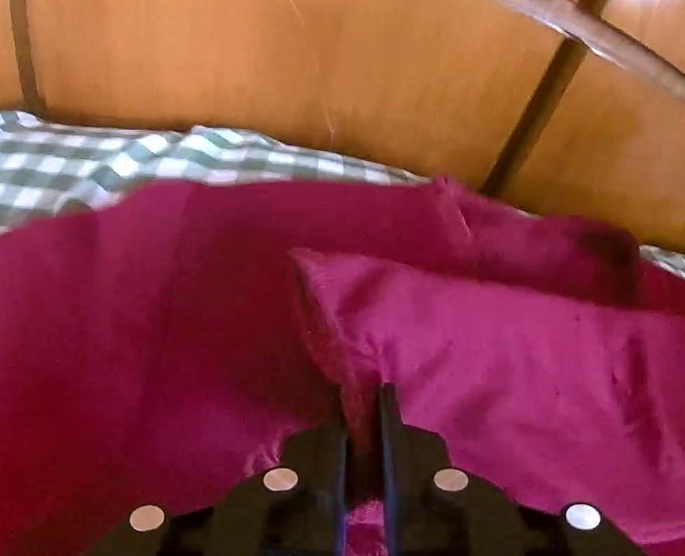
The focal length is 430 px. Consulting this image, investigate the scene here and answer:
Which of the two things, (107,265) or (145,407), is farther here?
(107,265)

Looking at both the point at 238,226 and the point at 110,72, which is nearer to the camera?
the point at 238,226

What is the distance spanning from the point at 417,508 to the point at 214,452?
77mm

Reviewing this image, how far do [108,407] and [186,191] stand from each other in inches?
3.89

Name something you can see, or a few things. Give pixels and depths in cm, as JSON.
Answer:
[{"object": "wooden headboard", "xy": [288, 35], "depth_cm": 25.0}, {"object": "magenta garment", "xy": [80, 370], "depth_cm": 13.2}]

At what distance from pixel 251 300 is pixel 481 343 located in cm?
8.5

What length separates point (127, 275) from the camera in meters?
0.156

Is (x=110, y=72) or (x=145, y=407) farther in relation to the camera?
(x=110, y=72)

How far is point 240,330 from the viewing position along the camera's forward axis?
150 mm

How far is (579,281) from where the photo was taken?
21.7 centimetres

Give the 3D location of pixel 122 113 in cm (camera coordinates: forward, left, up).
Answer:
(29.2, 17.5, 13.1)

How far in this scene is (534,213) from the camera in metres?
0.350

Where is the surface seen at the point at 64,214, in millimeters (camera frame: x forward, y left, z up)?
(165, 127, 30)

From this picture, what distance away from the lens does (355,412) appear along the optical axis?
0.108m

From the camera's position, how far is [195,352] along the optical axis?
0.143 meters

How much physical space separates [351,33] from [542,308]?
0.679 feet

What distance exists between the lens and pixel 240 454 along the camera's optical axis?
124 mm

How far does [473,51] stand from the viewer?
0.250 metres
